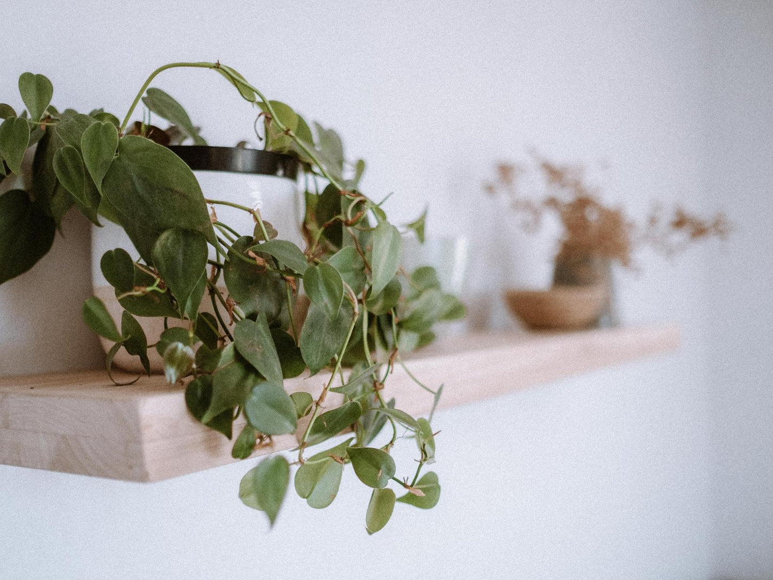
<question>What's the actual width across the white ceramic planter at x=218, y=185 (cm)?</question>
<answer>12</answer>
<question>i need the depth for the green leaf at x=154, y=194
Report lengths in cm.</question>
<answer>56</answer>
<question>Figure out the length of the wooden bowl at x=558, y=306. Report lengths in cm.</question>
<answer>12</answer>
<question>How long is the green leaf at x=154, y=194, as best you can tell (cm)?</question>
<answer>8</answer>
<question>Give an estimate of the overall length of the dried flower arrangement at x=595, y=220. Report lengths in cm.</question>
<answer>34</answer>
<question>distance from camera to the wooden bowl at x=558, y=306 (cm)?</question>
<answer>120</answer>
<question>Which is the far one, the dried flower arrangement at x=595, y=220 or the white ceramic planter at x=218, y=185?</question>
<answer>dried flower arrangement</answer>
